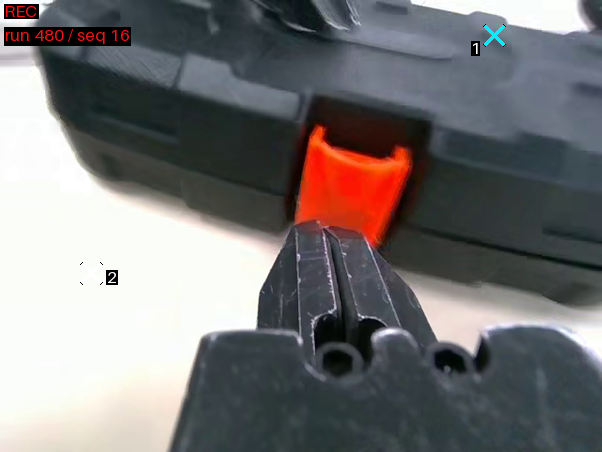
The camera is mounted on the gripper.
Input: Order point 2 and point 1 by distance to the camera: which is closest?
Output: Point 2 is closest.
